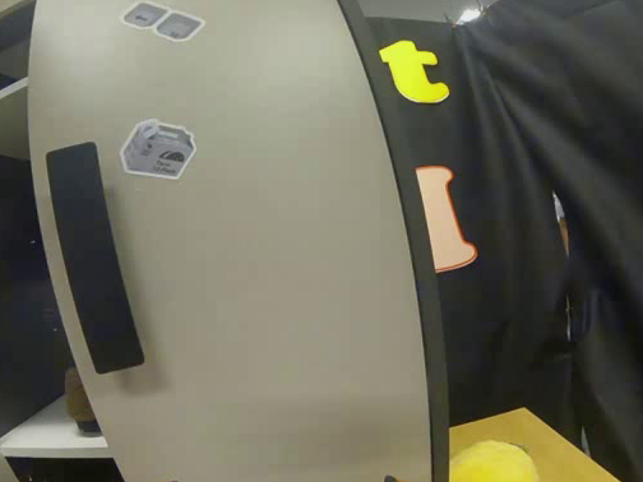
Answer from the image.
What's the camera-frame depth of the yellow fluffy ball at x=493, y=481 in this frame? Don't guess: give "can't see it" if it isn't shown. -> 45.6cm.
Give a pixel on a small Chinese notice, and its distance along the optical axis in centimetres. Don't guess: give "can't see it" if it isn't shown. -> can't see it
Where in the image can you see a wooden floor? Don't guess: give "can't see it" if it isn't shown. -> can't see it
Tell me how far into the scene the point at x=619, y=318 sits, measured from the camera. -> 78.4cm.
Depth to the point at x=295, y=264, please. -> 27.1cm.
